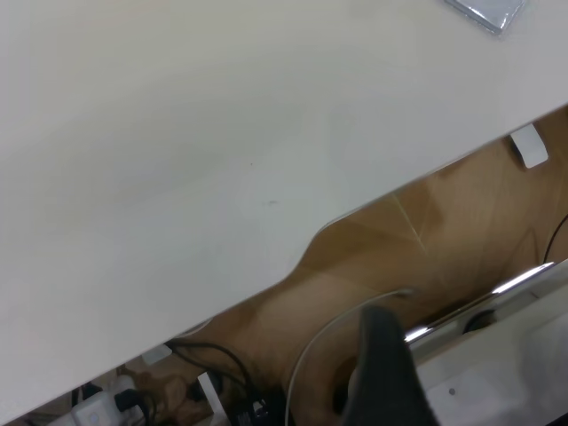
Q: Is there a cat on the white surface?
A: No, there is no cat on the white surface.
Q: Depth to the spot at (x=98, y=404), please. Give it in m. Leave out the unit.
A: 1.092
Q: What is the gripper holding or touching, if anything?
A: The gripper does not appear to be holding anything.
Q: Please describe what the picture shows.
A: A view from above shows a plain white tabletop beside a brown floor, with cables and plugs near the bottom and a blurry dark shape in front of a pale object with shiny metal strips at the lower right.
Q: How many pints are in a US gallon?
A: Eight pints
